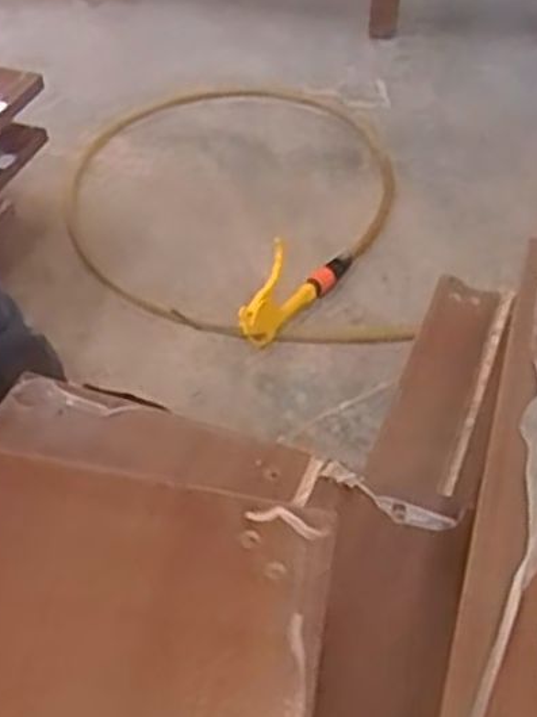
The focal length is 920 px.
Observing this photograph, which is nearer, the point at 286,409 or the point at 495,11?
the point at 286,409

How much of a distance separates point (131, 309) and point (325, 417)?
10.94 inches

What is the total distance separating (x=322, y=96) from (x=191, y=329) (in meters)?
0.538

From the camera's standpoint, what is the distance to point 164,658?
0.510m

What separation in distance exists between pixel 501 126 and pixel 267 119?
0.329 metres

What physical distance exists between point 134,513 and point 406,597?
20.3 cm

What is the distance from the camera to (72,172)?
51.68 inches

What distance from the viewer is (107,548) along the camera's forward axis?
555mm

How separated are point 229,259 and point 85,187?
267 millimetres

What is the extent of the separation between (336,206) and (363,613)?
2.222 feet

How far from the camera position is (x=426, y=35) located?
1506 mm

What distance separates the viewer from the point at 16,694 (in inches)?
19.66

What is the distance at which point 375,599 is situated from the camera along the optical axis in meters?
0.643

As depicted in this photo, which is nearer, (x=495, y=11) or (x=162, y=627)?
(x=162, y=627)

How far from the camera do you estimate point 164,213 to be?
48.43 inches

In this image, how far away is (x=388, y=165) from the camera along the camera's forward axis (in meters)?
1.270

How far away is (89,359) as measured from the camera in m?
1.067

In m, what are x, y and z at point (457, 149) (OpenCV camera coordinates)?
(0.257, -0.283, 1.320)

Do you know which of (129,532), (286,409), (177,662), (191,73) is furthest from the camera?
(191,73)

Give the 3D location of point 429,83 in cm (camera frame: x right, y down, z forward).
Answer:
(23.5, -40.4, 143.1)

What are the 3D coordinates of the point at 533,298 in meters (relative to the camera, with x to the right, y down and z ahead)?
(0.172, -0.038, 0.623)

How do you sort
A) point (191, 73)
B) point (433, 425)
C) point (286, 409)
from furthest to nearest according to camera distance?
point (191, 73)
point (286, 409)
point (433, 425)

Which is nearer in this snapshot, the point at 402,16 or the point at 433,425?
the point at 433,425
